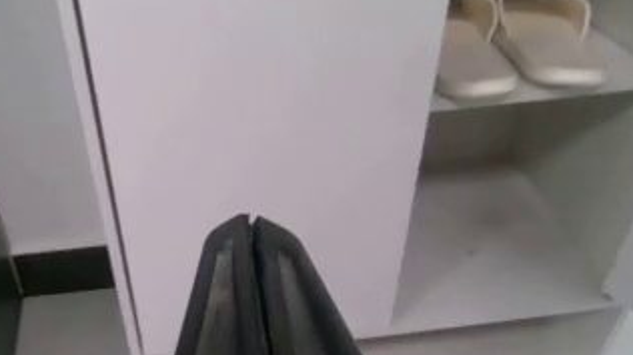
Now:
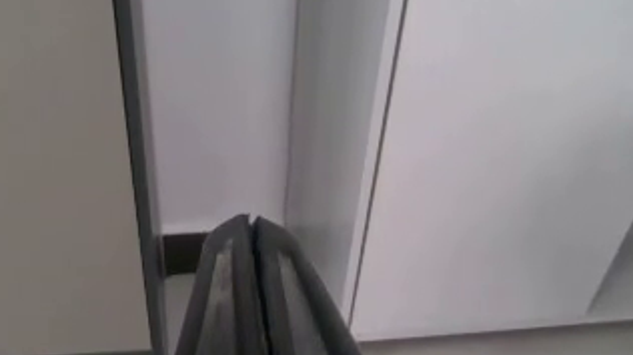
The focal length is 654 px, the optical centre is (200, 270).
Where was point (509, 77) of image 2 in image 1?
[220, 94]
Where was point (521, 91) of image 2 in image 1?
[238, 107]
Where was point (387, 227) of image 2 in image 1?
[146, 249]
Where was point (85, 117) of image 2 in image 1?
out of view
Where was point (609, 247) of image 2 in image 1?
[392, 258]
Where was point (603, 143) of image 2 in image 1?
[347, 154]
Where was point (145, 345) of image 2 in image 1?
out of view
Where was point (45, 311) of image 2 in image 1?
out of view
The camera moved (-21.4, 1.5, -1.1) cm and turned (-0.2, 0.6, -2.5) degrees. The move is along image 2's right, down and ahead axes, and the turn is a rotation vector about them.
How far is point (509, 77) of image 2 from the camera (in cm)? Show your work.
In image 1: (220, 94)
Lens distortion: small
Without the rotation = (220, 94) rotated by (0.2, -0.6, 2.5) degrees = (221, 92)
Shift in x = 221 − 509 = -288 px
Pixels from centre = 221 − 200 = 21 px
Depth = (focal length × move right − pixels from centre × move ahead) / shift = (654 × (-21.4) − 21 × (-1.1)) / (-288) = (-13995.6 − (-23.1)) / (-288) = -13972.5 / (-288) = 48.5 cm
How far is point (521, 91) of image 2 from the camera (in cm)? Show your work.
In image 1: (238, 107)
Lens distortion: small
Without the rotation = (238, 107) rotated by (0.2, -0.6, 2.5) degrees = (238, 106)
Shift in x = 238 − 521 = -283 px
Pixels from centre = 238 − 200 = 38 px
Depth = (focal length × move right − pixels from centre × move ahead) / shift = (654 × (-21.4) − 38 × (-1.1)) / (-283) = (-13995.6 − (-41.8)) / (-283) = -13953.8 / (-283) = 49.3 cm
